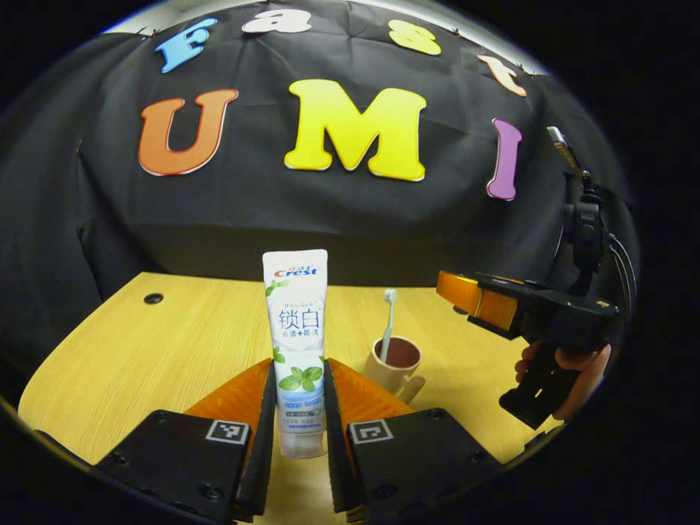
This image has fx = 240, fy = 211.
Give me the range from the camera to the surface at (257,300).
0.532 m
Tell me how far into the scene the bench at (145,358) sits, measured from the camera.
0.260 m
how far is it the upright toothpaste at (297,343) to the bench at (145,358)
0.384 m
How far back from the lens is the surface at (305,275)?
0.123 m
